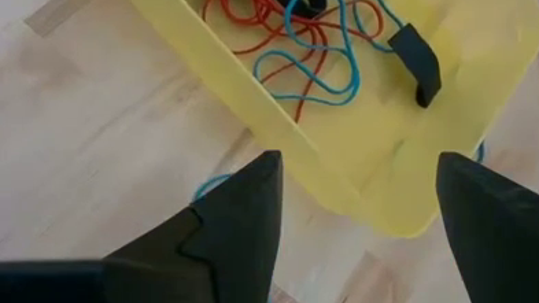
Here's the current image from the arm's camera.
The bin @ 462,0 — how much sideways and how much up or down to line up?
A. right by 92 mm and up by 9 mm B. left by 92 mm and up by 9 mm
A.

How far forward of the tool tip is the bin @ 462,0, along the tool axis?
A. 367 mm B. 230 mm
B.

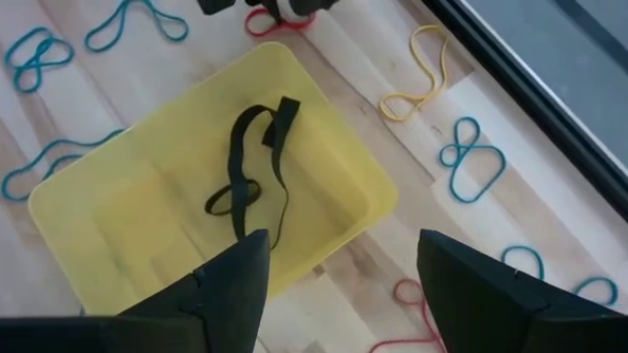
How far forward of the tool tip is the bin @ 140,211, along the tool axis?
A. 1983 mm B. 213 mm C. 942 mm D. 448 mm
B.

